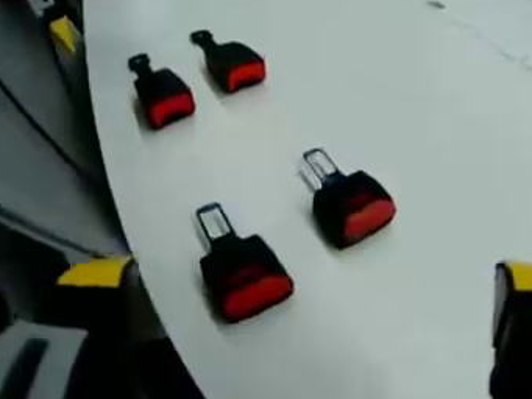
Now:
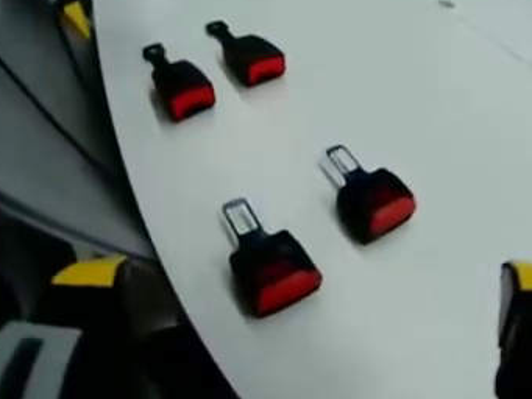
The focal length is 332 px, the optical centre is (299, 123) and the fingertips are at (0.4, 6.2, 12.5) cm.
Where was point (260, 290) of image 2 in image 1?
[230, 295]
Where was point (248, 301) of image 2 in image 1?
[219, 307]
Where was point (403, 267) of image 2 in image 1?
[384, 273]
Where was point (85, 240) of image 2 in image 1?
[69, 246]
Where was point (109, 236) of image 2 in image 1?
[91, 242]
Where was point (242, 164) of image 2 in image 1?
[221, 169]
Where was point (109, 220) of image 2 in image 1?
[91, 226]
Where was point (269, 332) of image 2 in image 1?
[242, 338]
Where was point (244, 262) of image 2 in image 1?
[214, 267]
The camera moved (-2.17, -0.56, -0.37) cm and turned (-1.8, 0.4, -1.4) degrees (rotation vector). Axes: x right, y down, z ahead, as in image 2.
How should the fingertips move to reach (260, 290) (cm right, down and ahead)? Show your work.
Same point in image 1: (230, 295)
Lens distortion: too large to triangulate
Depth by eye ≈ 18.3 cm
Right of the camera ≈ -2.4 cm
Down from the camera ≈ 10.2 cm
Offset = (right, down, depth) - fingertips = (-2.4, 10.2, 18.3) - (0.4, 6.2, 12.5) = (-2.8, 4.0, 5.8) cm
Between the fingers? no
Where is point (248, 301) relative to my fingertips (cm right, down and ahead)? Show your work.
Same point in image 1: (219, 307)
Lens distortion: too large to triangulate
Depth by eye ≈ 19.3 cm
Right of the camera ≈ -3.3 cm
Down from the camera ≈ 11.7 cm
Offset = (right, down, depth) - fingertips = (-3.3, 11.7, 19.3) - (0.4, 6.2, 12.5) = (-3.7, 5.5, 6.8) cm
Between the fingers? no
